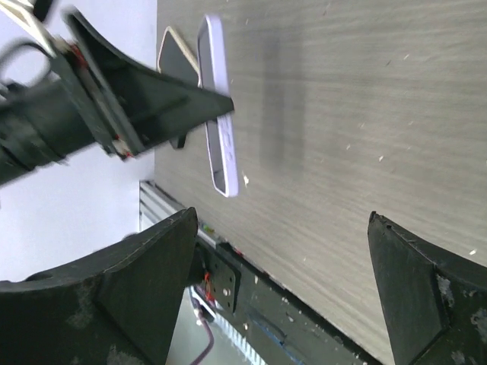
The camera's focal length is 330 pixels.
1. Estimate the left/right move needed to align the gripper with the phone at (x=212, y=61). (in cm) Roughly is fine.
6 cm to the left
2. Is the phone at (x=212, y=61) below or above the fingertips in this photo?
above
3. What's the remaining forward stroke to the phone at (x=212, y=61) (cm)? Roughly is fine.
16 cm
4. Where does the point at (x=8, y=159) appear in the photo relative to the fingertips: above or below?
above
